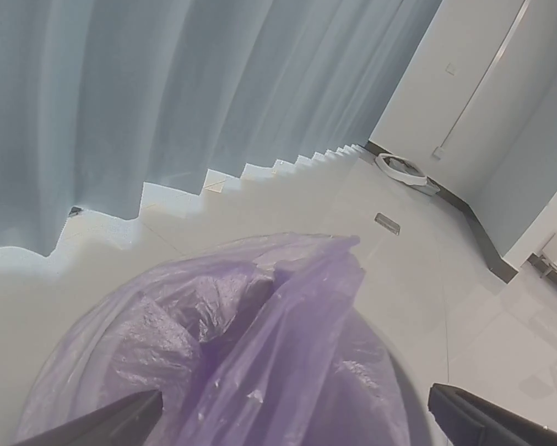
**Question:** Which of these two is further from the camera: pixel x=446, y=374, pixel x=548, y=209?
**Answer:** pixel x=548, y=209

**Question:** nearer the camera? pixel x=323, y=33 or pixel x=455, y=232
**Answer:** pixel x=323, y=33

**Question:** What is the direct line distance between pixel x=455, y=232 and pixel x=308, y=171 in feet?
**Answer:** 3.2 feet

